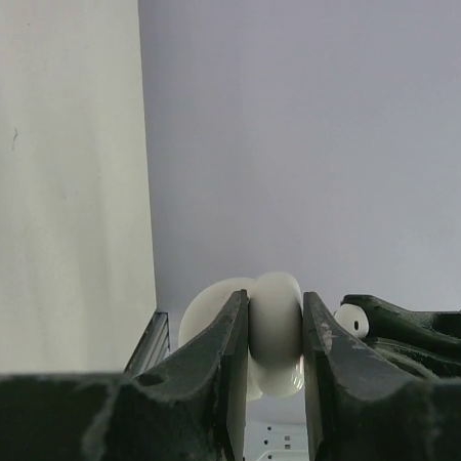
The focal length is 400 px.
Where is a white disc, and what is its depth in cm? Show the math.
Pixel: (349, 317)
Edges: (339, 308), (368, 330)
Apparent span = √((368 - 339)² + (330 - 308)²) = 36 px
Actual span ≈ 1.7 cm
Distance = focal length · actual span / apparent span = 400 · 1.7 / 36 = 18.9 cm
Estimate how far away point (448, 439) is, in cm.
3.1
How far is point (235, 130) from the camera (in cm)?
69.3
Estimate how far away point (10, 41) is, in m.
0.277
